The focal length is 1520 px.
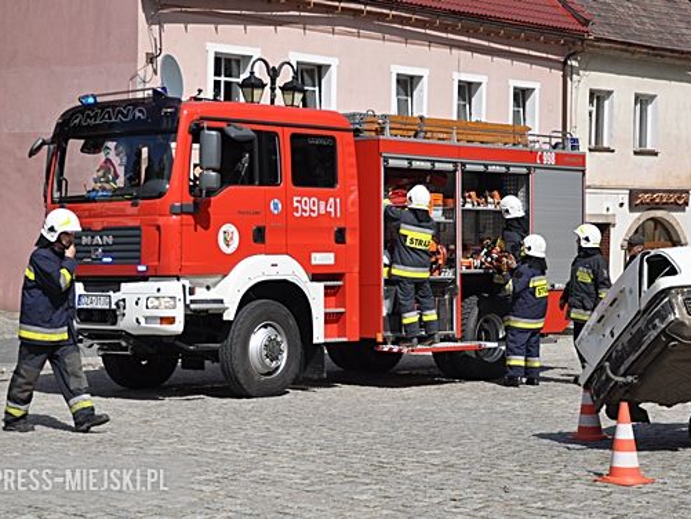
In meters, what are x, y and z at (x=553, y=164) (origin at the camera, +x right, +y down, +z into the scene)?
(2.52, -1.14, 18.35)

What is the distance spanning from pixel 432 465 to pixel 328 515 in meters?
2.07

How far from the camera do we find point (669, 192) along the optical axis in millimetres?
34470

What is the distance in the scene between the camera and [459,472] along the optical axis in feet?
34.4

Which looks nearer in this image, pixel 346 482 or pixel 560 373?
pixel 346 482

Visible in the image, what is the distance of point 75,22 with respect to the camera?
80.4ft

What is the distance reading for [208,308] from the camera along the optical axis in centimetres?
1465

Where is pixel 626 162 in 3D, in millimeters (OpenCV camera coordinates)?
(6216, -2149, 33495)

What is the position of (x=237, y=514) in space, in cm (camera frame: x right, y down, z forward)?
(-63, 148, 888)

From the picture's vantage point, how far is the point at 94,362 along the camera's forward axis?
63.4ft

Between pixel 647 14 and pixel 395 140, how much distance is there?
67.1 feet

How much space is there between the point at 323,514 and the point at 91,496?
5.06 ft

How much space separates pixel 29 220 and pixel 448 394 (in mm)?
10899

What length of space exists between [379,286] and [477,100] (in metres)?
14.4

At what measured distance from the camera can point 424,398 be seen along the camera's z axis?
15.7 metres

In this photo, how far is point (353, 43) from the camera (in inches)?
1051

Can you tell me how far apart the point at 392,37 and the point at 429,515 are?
19.5m

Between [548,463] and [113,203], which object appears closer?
[548,463]

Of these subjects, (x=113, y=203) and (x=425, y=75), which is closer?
(x=113, y=203)

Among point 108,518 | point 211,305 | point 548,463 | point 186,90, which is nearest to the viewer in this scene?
point 108,518

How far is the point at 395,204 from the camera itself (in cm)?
1634

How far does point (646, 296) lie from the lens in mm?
10861

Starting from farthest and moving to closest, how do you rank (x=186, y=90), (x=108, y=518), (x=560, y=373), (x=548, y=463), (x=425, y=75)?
(x=425, y=75), (x=186, y=90), (x=560, y=373), (x=548, y=463), (x=108, y=518)
